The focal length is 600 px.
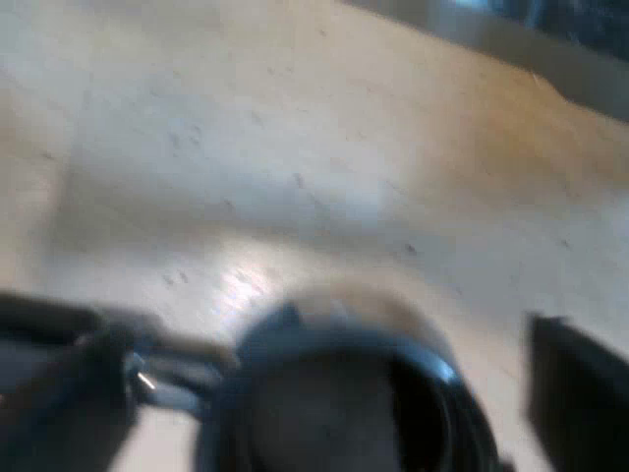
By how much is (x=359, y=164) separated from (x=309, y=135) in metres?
0.02

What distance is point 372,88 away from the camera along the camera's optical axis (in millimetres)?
233

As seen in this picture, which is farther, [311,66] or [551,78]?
[311,66]

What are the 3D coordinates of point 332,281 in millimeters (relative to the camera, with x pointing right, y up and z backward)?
(4, -14, -246)

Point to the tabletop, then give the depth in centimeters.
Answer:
(295, 147), 24.2 centimeters

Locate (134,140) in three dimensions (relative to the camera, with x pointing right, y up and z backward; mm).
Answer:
(-79, 45, -253)

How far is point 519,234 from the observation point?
23.1cm

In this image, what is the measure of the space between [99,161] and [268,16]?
94 mm

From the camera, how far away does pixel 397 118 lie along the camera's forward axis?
0.764ft

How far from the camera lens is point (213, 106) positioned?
245mm

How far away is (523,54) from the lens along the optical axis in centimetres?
20.3

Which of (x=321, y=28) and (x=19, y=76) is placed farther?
(x=19, y=76)

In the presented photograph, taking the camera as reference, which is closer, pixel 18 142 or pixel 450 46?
pixel 450 46

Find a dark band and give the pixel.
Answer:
(550, 29)

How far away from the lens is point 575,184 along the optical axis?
0.737 feet

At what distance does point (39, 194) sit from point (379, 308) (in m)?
0.16

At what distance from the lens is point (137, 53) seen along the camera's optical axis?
0.813 ft

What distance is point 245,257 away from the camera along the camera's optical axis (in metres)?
0.25

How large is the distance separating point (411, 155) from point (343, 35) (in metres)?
0.05
